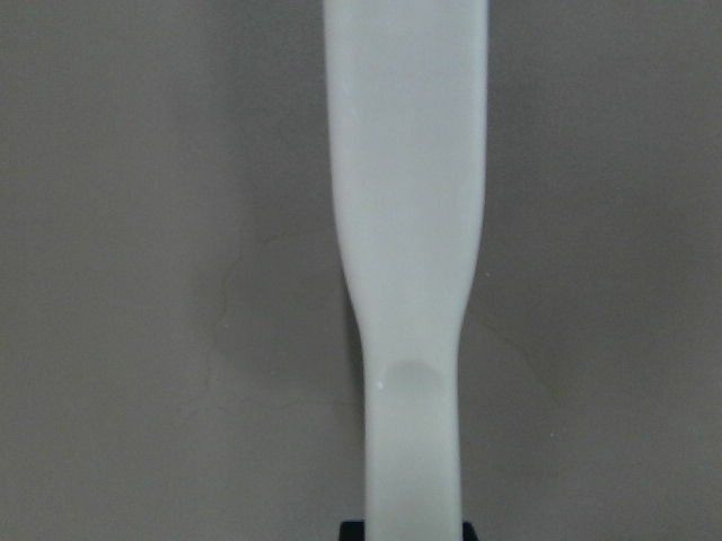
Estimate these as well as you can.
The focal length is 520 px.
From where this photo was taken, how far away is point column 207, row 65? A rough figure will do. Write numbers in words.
twenty-one centimetres
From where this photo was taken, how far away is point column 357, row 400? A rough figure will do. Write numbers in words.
twenty-two centimetres
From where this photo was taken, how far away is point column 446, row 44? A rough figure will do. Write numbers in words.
eleven centimetres
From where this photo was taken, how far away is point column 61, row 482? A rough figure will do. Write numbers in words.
twenty-three centimetres
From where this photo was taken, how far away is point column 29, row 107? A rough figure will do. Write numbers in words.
twenty-one centimetres
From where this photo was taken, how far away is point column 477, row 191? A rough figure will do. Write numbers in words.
twelve centimetres
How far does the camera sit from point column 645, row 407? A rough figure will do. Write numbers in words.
twenty-one centimetres
